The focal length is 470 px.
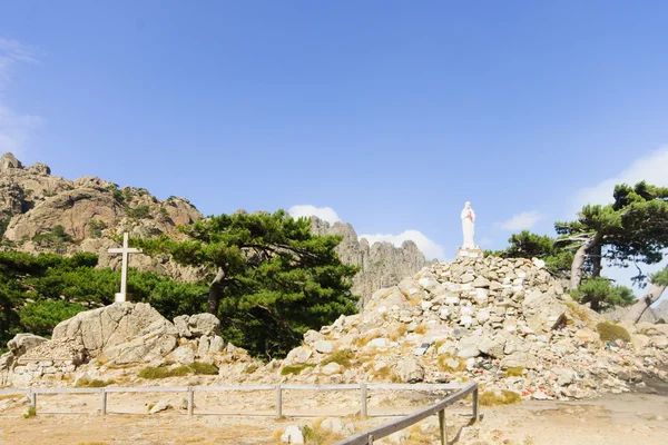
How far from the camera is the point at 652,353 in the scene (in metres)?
19.8

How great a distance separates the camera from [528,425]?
995 cm

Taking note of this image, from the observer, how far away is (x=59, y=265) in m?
32.9

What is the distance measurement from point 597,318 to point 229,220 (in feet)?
62.7

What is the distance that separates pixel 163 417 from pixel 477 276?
1443 centimetres

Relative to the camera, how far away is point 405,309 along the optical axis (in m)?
20.3

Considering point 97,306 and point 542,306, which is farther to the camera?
point 97,306

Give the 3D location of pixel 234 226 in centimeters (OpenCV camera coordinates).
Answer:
(-552, 22, 2609)

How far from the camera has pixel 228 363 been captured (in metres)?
20.2

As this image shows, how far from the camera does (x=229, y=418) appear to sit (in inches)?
456

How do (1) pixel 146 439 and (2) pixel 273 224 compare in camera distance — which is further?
(2) pixel 273 224

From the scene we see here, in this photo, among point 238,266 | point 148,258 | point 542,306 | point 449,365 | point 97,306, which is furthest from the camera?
point 148,258

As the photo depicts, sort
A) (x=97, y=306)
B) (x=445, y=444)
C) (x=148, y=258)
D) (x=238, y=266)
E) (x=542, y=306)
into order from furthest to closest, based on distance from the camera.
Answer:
(x=148, y=258) → (x=97, y=306) → (x=238, y=266) → (x=542, y=306) → (x=445, y=444)

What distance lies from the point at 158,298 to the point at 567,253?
27.4m

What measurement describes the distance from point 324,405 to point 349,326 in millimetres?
7379

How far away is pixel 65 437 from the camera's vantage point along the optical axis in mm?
9766

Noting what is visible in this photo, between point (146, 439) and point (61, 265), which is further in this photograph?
point (61, 265)

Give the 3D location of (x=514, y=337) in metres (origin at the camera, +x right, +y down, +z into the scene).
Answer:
(6.42, 4.09, 16.73)

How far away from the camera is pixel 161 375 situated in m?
18.4

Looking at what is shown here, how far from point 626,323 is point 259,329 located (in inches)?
782

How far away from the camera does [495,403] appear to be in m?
12.6

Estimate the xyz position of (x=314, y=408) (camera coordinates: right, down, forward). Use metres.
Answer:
(-0.53, 5.03, 12.71)

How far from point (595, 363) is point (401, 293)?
8.20 metres
